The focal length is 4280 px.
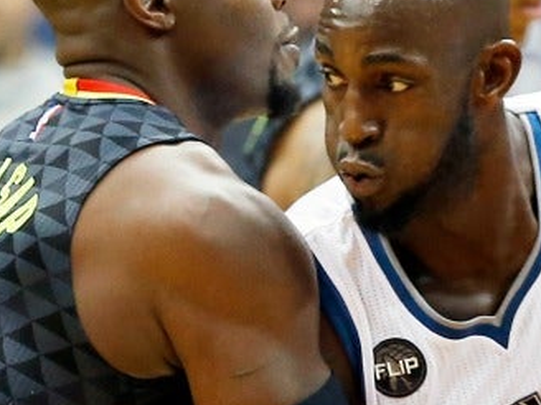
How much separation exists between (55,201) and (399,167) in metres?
0.61

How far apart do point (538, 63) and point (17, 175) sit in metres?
8.33

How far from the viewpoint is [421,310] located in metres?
7.89

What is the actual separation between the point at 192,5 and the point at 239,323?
0.96 meters

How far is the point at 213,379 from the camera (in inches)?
283

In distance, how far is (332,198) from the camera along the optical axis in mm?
8242

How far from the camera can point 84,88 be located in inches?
308

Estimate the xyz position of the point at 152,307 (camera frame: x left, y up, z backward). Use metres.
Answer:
(0.20, -0.18, -7.19)

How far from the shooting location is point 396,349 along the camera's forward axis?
784 cm

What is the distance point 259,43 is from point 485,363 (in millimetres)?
765

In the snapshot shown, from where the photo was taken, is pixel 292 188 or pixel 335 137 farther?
pixel 292 188

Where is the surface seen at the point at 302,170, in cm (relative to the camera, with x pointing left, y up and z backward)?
(-7, 7, -970)

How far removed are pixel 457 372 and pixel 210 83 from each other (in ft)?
2.37

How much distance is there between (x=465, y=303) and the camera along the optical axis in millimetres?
7994

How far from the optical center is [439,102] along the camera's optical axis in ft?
24.7

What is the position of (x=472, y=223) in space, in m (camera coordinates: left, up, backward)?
(-0.37, -0.04, -7.91)

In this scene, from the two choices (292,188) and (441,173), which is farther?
(292,188)

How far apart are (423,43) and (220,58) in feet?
2.18

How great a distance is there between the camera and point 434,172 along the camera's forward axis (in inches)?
300

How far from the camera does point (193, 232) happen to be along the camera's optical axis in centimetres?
710
